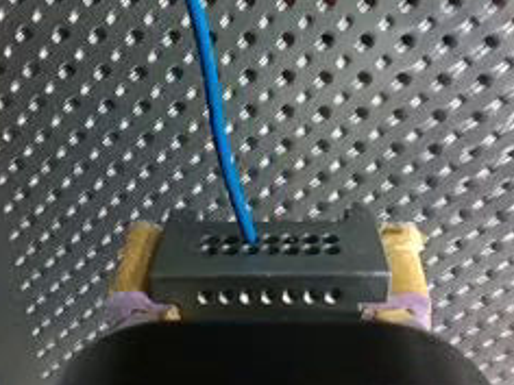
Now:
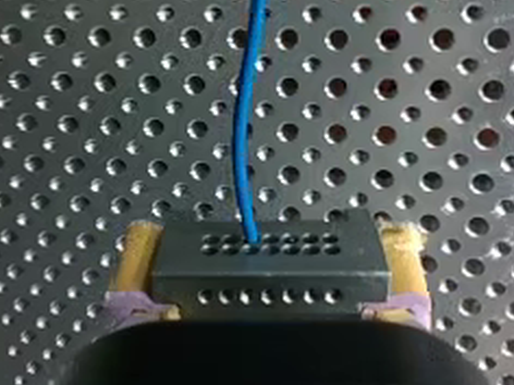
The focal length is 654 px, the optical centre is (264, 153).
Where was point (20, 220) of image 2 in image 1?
[5, 54]
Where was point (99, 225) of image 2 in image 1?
[77, 56]
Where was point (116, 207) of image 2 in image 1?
[92, 38]
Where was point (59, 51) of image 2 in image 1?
out of view
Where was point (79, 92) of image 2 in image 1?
out of view
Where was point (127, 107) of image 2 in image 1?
out of view
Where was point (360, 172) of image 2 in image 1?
out of view
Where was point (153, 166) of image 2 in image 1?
out of view
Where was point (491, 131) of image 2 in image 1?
out of view
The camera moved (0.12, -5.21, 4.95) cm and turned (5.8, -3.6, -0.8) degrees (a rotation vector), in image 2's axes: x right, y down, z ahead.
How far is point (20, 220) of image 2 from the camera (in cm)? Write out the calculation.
Same point in image 1: (5, 54)
Lens distortion: small
Corrected for the turn = (5, 54) rotated by (-5.8, 3.6, 0.8) degrees = (55, 119)
Disparity in y = 119 - 220 = -101 px
Pixels from centre = 119 - 153 = -34 px
Depth = (focal length * move down - pixels from centre * move ahead) / disparity = (654 * (-5.21) - (-34) * 4.95) / (-101) = (-3407.34 - (-168.3)) / (-101) = -3239.04 / (-101) = 32.1 cm
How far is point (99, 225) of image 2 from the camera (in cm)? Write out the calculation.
Same point in image 1: (77, 56)
Lens distortion: small
Corrected for the turn = (77, 56) rotated by (-5.8, 3.6, 0.8) degrees = (123, 122)
Disparity in y = 122 - 225 = -103 px
Pixels from centre = 122 - 153 = -31 px
Depth = (focal length * move down - pixels from centre * move ahead) / disparity = (654 * (-5.21) - (-31) * 4.95) / (-103) = (-3407.34 - (-153.45)) / (-103) = -3253.89 / (-103) = 31.6 cm
